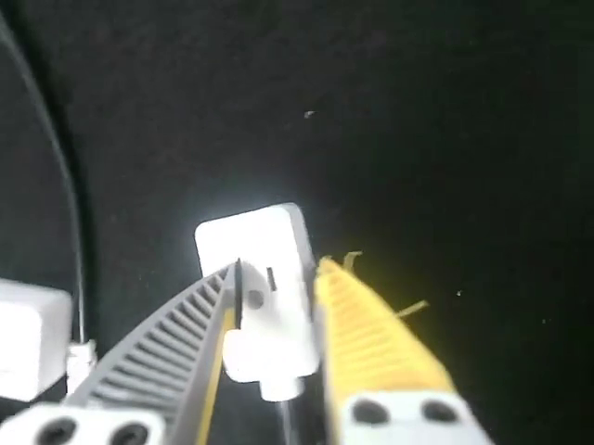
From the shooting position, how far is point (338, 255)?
0.482 ft

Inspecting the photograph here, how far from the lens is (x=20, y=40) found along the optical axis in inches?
6.01

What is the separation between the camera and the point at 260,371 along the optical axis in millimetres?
135

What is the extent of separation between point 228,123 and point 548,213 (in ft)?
0.36

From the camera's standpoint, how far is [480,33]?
0.445ft

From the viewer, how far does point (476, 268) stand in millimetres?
142

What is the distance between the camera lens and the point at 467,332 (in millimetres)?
145

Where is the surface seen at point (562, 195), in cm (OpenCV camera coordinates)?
(9.0, -0.7, 13.7)

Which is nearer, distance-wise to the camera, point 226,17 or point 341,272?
point 341,272

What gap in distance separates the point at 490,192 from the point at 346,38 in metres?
0.07

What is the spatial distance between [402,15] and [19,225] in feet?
0.51

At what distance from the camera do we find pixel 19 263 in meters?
0.16

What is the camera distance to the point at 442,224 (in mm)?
142

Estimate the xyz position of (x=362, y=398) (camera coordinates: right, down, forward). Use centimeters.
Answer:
(1.4, 3.3, 7.7)

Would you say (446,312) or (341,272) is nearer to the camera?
(341,272)

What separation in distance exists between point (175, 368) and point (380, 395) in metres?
0.04

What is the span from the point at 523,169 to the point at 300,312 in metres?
0.09

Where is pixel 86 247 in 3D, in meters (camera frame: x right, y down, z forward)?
(-0.074, 0.012, 0.157)

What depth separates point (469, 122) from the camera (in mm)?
138

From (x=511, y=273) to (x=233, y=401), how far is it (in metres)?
0.11

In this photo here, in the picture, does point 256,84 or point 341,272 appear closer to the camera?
point 341,272
